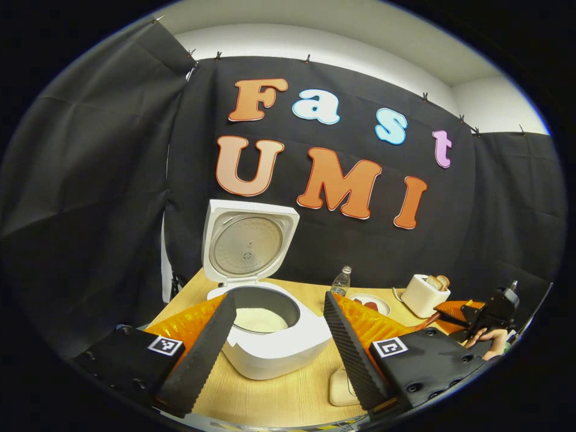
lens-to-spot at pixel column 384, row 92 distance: 77.2 cm
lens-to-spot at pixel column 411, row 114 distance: 78.6 cm
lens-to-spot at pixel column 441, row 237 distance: 88.8 cm
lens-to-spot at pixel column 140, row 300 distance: 70.2 cm
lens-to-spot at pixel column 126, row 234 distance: 61.4 cm
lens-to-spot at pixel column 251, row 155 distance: 85.4 cm
